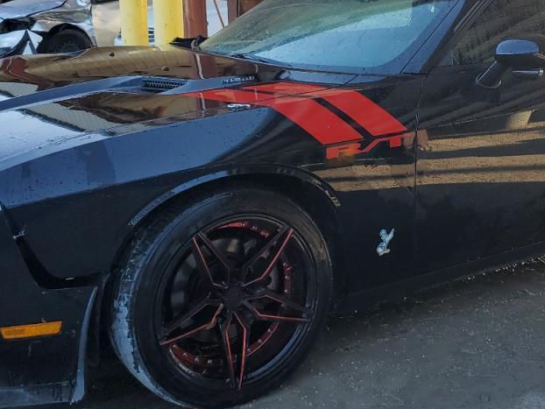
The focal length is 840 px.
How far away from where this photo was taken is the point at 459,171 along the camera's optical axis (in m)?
2.98

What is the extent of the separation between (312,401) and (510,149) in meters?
1.17

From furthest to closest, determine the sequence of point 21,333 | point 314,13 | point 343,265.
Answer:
point 314,13
point 343,265
point 21,333

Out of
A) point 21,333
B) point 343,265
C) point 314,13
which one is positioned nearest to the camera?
point 21,333

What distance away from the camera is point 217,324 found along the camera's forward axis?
269 cm

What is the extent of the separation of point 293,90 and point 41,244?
100 cm

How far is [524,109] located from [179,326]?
150 centimetres

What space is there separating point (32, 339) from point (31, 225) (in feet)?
1.09

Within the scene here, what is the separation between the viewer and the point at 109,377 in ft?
10.0

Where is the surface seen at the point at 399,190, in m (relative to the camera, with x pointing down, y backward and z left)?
(-0.05, -2.87, -0.44)

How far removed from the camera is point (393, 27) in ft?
10.3

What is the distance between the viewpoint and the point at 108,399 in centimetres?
290

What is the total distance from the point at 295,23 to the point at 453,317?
1.41m

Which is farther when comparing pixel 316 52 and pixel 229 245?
pixel 316 52

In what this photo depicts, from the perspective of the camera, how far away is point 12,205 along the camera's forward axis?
2336 mm

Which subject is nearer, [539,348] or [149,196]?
[149,196]

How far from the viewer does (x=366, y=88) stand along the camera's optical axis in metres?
2.85

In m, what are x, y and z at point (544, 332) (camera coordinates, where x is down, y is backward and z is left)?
(0.51, -3.25, -1.07)

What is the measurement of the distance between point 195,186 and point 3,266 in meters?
0.57

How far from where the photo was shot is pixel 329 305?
2.91 metres

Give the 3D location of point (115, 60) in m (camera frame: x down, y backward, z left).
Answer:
(-0.61, -3.63, 0.66)

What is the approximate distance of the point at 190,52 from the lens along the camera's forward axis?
12.5 ft
